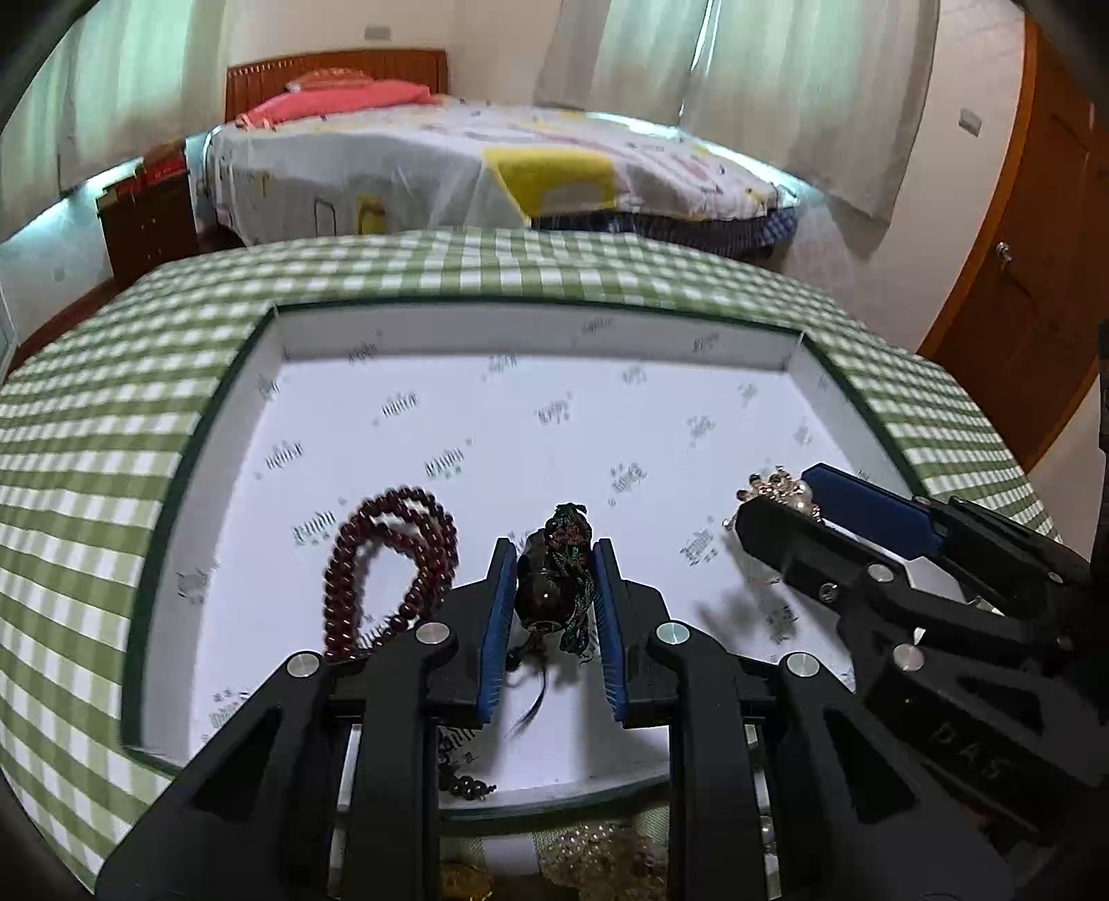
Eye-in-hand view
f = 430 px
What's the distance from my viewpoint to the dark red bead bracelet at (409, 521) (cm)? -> ~14.0 centimetres
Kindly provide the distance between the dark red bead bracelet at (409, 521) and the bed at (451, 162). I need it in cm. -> ~43.0 centimetres
